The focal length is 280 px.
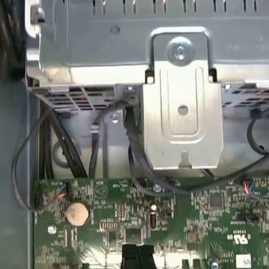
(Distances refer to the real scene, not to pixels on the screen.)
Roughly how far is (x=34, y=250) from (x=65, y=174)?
73 mm

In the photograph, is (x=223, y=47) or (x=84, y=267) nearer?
(x=223, y=47)

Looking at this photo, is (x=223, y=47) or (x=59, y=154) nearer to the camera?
(x=223, y=47)

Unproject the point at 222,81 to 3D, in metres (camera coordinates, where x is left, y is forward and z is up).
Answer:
(-0.055, 0.181, 0.033)

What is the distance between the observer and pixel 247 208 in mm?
252

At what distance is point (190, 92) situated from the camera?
177mm

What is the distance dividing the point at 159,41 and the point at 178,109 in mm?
45

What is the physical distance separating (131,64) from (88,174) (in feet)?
0.400

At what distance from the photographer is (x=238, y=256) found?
24.8cm

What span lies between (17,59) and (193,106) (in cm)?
11.1

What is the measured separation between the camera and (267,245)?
250 mm

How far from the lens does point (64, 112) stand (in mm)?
264

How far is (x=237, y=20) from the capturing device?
18.2 centimetres

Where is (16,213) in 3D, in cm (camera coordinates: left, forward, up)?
(9.1, 21.1, -6.1)

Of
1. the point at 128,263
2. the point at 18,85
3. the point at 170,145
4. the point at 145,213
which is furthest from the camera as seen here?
the point at 145,213

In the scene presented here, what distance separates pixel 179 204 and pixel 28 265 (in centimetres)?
14.1

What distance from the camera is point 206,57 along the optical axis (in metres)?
0.180

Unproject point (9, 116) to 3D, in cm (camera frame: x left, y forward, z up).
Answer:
(9.3, 20.7, 1.3)

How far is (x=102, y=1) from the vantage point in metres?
0.182

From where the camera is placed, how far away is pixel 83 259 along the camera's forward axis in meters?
0.243

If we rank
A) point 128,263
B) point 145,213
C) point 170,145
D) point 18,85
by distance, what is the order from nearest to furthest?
point 128,263, point 170,145, point 18,85, point 145,213

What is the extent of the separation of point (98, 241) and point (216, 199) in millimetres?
111
